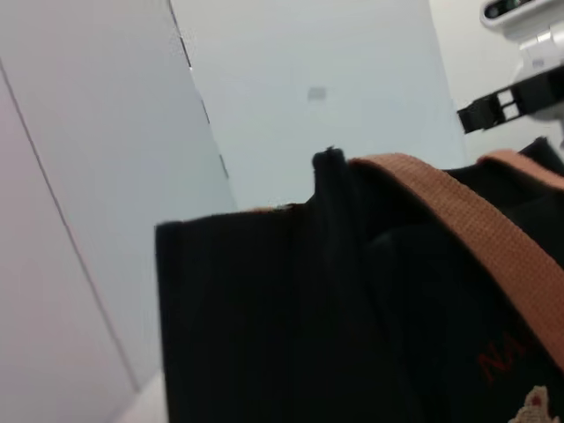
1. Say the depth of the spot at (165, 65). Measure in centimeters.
About 86.6 cm
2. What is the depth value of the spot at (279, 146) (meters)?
About 0.935 m
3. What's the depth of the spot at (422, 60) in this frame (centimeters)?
About 84.6 cm
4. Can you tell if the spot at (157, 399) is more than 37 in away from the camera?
Nope
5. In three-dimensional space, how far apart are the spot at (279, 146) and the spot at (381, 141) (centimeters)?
About 17.3 cm
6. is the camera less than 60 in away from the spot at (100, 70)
Yep
